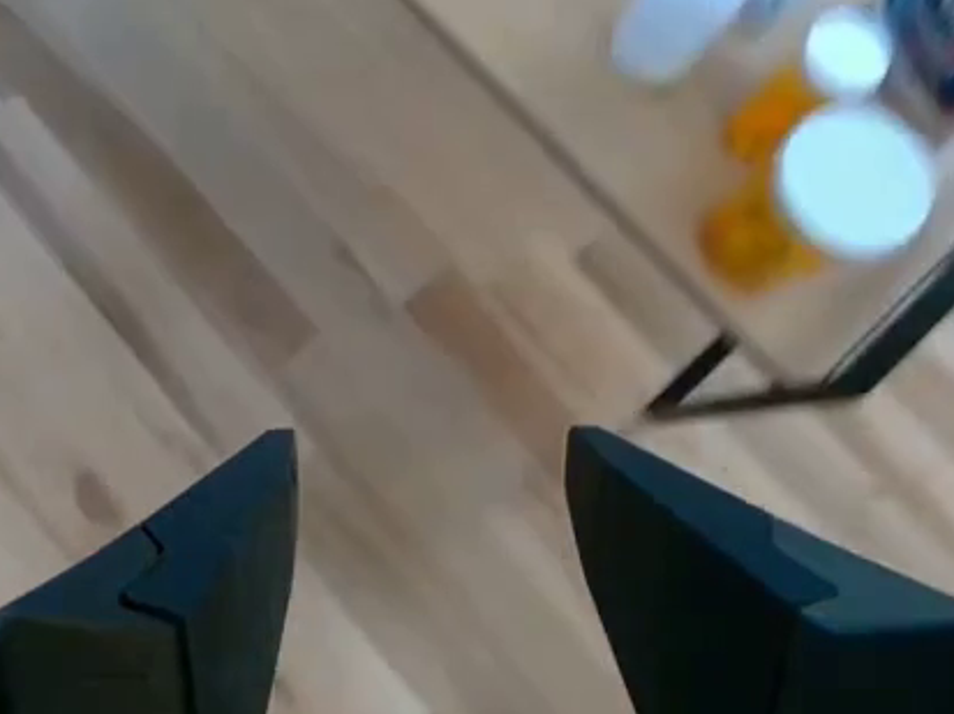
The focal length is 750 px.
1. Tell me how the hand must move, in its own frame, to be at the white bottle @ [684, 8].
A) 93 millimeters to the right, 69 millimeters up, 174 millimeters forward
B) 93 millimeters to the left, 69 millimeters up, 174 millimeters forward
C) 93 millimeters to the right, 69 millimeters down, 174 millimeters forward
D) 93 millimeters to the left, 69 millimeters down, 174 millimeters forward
A)
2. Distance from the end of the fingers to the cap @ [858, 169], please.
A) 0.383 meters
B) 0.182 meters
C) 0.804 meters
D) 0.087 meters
B)
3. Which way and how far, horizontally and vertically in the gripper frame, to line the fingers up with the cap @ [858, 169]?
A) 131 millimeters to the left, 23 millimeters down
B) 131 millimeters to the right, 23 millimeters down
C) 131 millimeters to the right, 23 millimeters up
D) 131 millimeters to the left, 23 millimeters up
C)
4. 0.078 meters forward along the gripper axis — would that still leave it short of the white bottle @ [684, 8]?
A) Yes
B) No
A)
